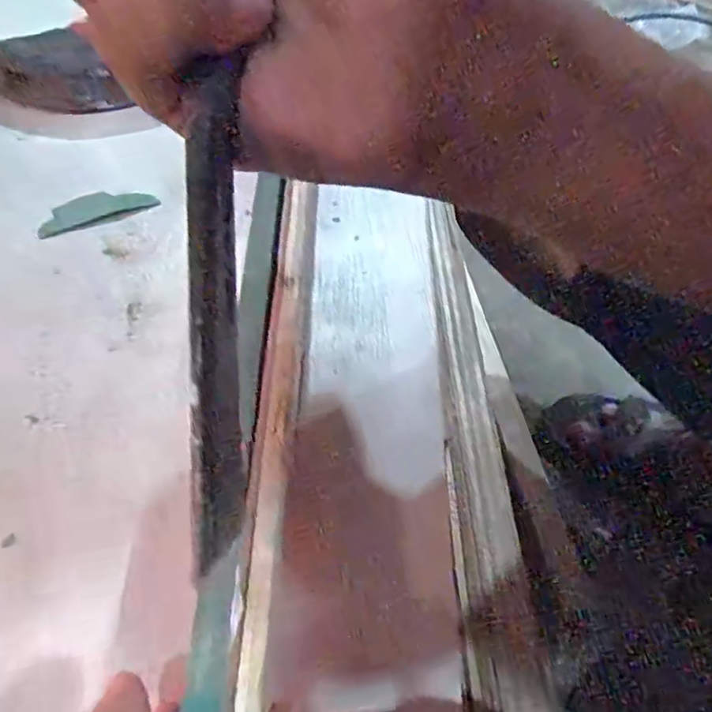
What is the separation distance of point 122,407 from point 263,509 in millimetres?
82

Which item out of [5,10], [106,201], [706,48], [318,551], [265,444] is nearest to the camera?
[265,444]

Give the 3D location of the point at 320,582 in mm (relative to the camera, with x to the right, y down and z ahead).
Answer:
(-11, 72, 186)

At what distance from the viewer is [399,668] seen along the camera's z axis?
17.2 centimetres

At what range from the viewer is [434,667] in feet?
0.57

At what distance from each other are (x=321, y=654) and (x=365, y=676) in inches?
0.55

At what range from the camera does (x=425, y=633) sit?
179 mm

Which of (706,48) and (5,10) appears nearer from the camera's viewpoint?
(706,48)

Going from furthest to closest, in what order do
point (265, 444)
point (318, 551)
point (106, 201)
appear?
1. point (106, 201)
2. point (318, 551)
3. point (265, 444)

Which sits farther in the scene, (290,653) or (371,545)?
(371,545)

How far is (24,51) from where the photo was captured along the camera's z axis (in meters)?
0.30

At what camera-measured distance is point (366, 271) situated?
0.752 feet

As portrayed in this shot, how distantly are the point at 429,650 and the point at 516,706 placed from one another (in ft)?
0.21

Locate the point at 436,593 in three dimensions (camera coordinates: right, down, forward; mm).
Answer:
(26, 76, 188)

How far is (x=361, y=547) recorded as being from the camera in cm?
19.5

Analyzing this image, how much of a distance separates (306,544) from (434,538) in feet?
0.14

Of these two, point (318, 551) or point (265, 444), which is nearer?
point (265, 444)

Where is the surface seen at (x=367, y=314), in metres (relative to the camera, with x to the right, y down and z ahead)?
(0.005, -0.016, 0.231)

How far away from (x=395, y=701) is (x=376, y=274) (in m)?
0.14

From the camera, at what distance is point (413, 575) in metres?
0.19

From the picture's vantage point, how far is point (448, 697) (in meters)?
0.17

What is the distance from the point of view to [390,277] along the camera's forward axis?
23.2cm

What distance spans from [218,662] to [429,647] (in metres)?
0.07
